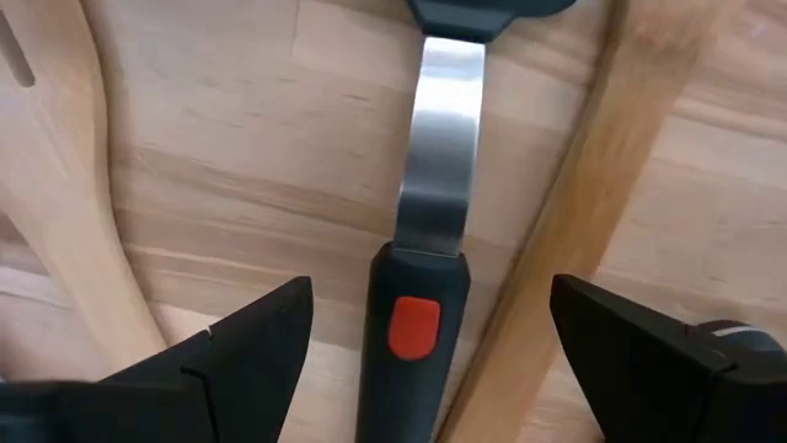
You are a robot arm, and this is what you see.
In my own camera frame, to point at the spatula located at (431, 246) I have to go up.
Centering the tool tip on the spatula located at (431, 246) calls for a sideways translation of 0.2 cm to the left.
